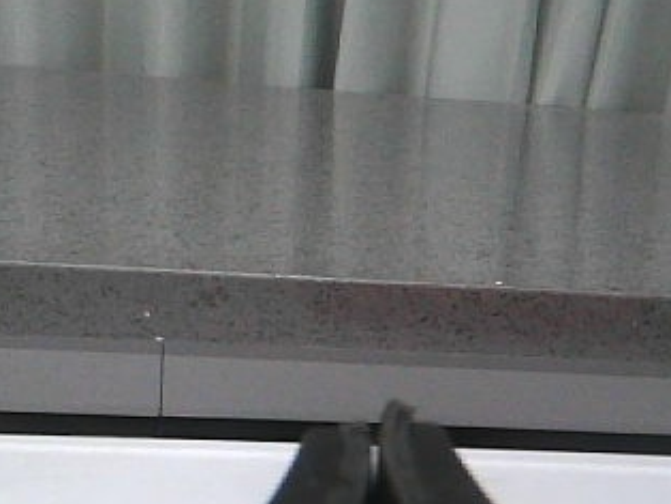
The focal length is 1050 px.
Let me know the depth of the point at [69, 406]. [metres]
0.577
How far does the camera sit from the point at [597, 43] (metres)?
1.100
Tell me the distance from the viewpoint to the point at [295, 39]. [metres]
1.097
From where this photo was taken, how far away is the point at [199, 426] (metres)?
0.586
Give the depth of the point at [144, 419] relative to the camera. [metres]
0.576
